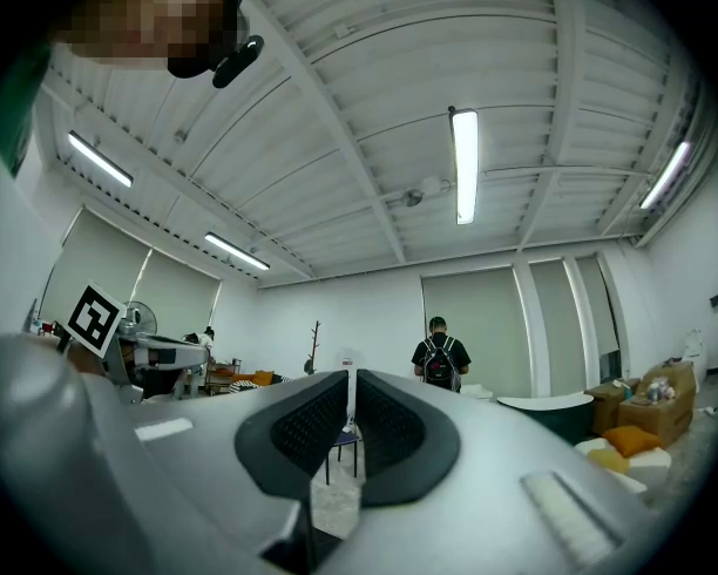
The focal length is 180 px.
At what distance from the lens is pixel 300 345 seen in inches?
130.59

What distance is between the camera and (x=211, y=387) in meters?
2.55

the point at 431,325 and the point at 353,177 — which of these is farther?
the point at 431,325

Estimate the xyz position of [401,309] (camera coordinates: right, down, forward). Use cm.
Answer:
(70.1, 35.6, 285.4)

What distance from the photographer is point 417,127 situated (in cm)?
112.8

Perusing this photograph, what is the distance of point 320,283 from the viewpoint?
3.66 metres

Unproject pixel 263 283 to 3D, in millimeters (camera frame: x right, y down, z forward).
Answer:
(-2491, -100, 4268)

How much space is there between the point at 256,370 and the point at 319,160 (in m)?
4.25

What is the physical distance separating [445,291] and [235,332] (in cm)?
455.9

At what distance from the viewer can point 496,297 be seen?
2.35m

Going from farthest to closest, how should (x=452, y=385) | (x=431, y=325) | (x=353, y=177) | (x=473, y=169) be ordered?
1. (x=431, y=325)
2. (x=353, y=177)
3. (x=452, y=385)
4. (x=473, y=169)

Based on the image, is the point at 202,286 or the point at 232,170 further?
the point at 202,286

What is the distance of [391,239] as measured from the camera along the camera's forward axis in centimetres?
233.7

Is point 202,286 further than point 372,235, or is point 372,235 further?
point 202,286

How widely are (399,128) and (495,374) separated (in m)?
3.12

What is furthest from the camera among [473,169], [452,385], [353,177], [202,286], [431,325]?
[202,286]

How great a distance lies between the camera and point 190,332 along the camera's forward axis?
2872 mm

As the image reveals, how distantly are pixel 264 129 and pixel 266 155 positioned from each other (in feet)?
0.88

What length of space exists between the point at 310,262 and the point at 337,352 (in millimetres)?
1758

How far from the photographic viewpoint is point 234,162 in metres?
1.34

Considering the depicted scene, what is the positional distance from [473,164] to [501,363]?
8.210ft

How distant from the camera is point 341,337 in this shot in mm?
3062

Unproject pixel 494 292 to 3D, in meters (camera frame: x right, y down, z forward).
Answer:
(2.106, 0.090, 2.390)
